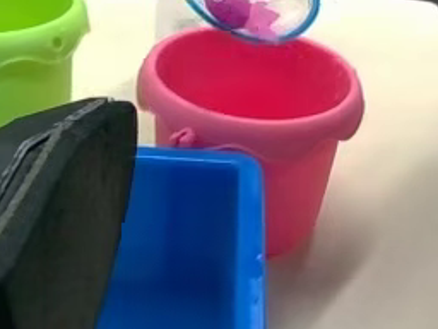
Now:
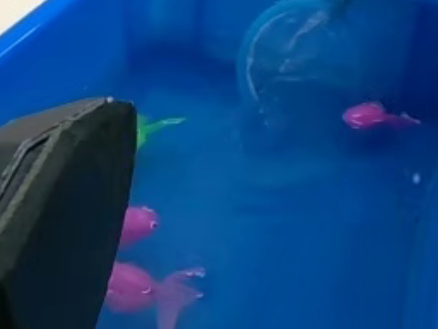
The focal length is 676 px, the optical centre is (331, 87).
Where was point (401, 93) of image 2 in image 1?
[166, 266]
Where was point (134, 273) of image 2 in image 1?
out of view
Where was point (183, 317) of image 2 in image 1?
out of view
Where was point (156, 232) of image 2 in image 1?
out of view
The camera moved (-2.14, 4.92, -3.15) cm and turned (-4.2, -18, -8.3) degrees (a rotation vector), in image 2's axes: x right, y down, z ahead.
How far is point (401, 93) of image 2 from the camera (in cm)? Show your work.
Same point in image 1: (166, 266)
Lens distortion: small
Without the rotation = (166, 266) rotated by (4.2, 18, 8.3) degrees = (362, 200)
Parallax in y = 200 − 93 = 107 px
Pixels from centre = 200 − 87 = 113 px
Depth = (focal length × move down − pixels from centre × move ahead) / parallax = (676 × 4.92 − 113 × (-3.15)) / 107 = (3325.92 − (-355.95)) / 107 = 3681.87 / 107 = 34.4 cm
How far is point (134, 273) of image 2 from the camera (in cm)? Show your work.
Same point in image 1: out of view, so can't triangulate
Depth ≈ 24.7 cm
